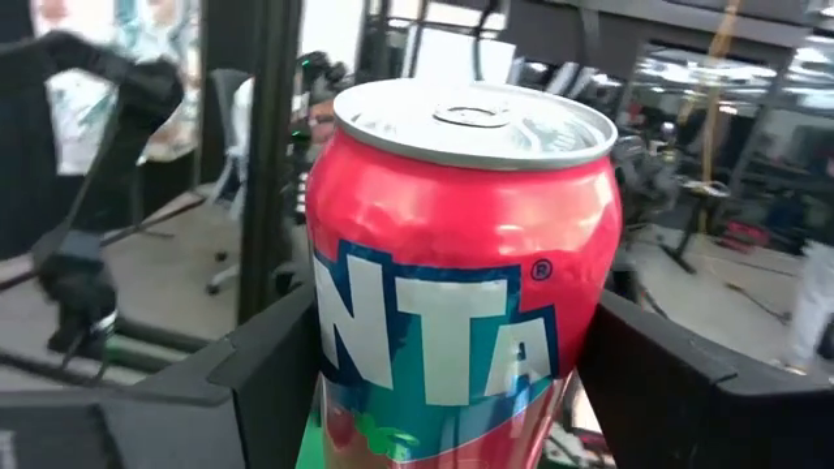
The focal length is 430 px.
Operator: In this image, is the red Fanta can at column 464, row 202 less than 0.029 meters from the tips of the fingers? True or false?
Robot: false
